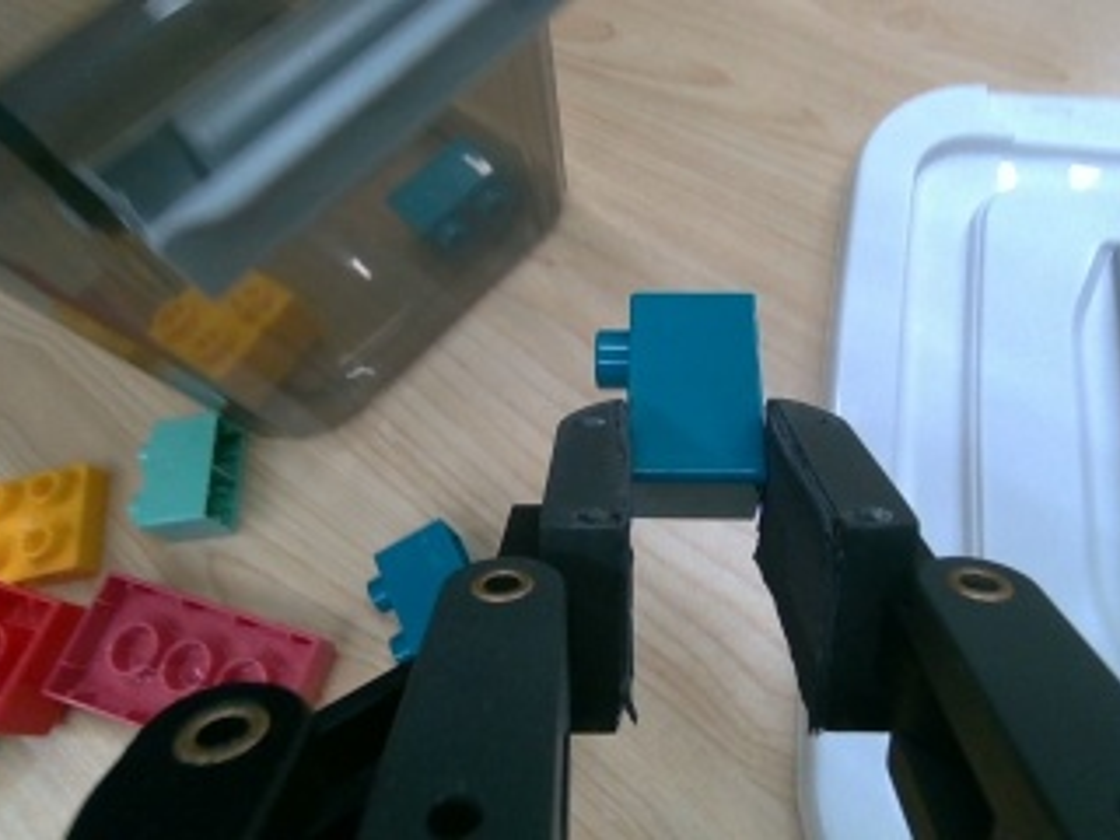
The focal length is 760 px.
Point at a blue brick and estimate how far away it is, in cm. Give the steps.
Location: (187, 505)
Edges: (181, 535), (195, 417)
Size in pixels = √((195 − 181)² + (535 − 417)²) = 119 px
Real size ≈ 3.3 cm
Distance from the camera = focal length × real size / size in pixels = 760 × 3.3 / 119 = 21.1 cm
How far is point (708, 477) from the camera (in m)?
0.105
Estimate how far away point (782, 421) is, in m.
0.102
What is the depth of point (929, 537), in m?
0.184
